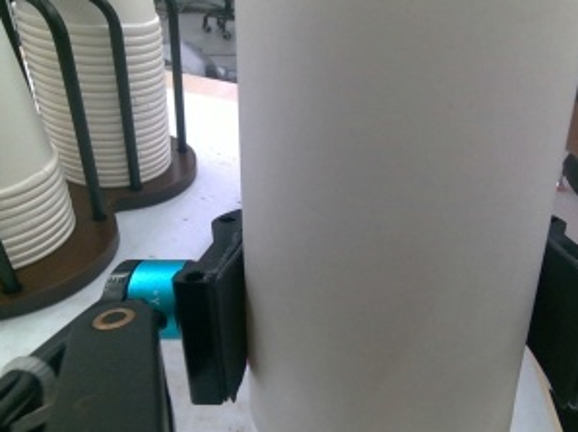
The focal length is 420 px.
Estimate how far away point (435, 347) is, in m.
0.070
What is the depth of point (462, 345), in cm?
7.2
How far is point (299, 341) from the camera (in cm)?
7.5
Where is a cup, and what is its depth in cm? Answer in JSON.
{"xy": [400, 223], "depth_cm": 6.2}
